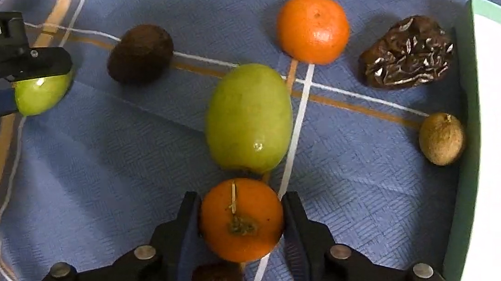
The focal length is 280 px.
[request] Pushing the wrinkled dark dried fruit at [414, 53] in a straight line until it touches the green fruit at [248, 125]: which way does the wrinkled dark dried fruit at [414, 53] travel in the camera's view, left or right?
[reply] left
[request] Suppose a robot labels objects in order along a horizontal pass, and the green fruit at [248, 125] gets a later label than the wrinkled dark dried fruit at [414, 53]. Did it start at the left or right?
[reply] right
